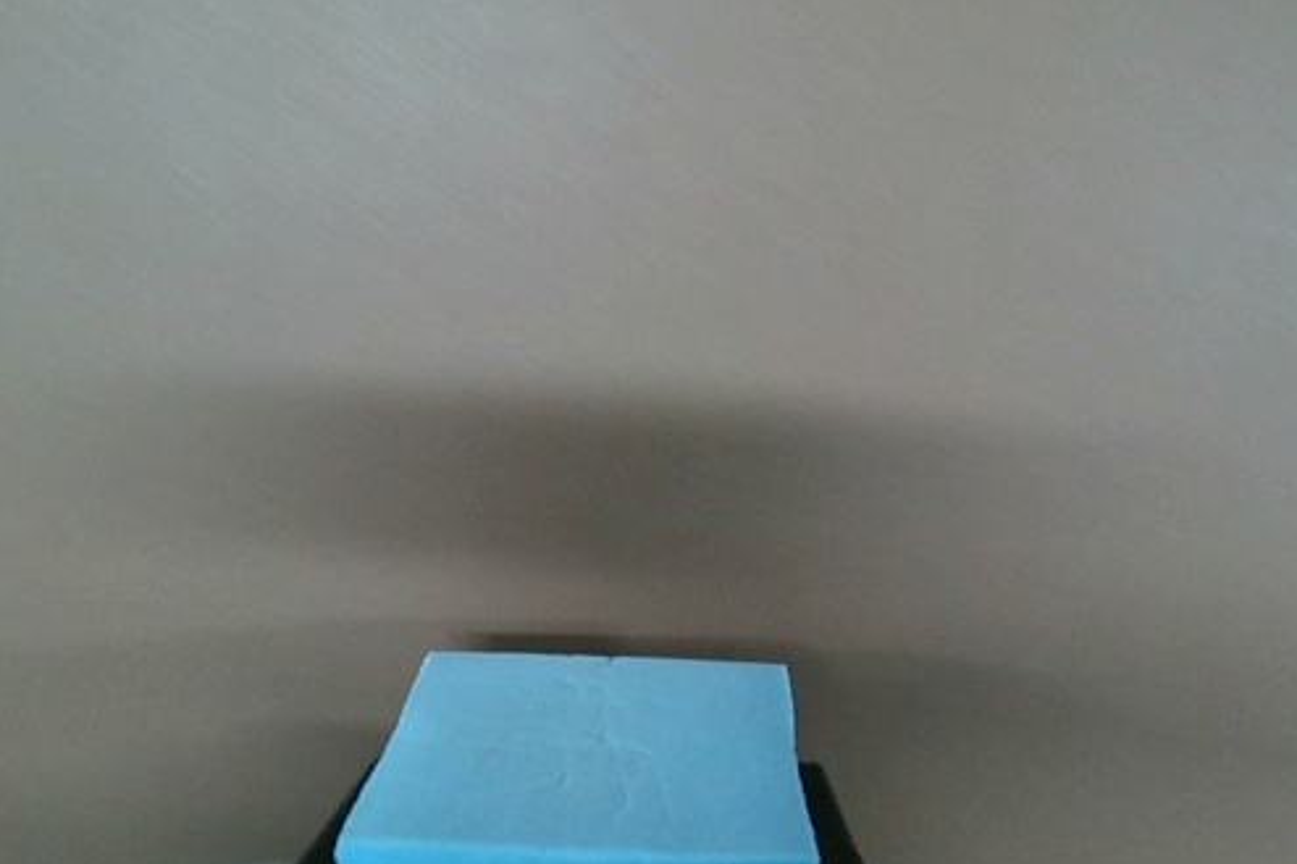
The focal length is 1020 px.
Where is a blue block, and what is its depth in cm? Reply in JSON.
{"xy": [578, 860], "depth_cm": 11.6}
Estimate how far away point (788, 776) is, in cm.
13.4
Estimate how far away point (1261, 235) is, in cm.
20.2
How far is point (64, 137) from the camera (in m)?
0.170
